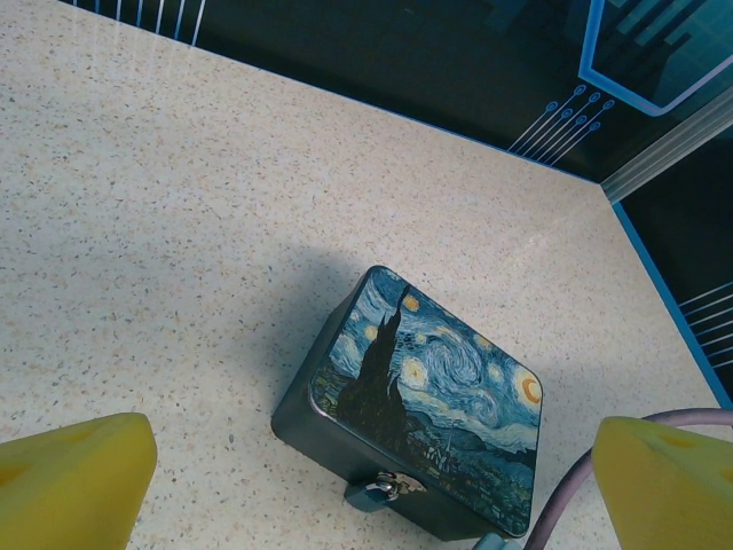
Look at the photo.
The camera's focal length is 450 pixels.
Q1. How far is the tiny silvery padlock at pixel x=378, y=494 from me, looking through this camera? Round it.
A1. around 0.30 metres

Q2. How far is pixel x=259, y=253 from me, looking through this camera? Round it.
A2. around 0.38 metres

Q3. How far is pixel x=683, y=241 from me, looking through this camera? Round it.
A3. around 0.77 metres

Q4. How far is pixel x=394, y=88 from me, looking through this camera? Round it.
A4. around 0.60 metres

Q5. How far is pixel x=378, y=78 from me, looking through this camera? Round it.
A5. around 0.58 metres

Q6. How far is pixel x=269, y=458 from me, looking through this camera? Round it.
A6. around 0.30 metres

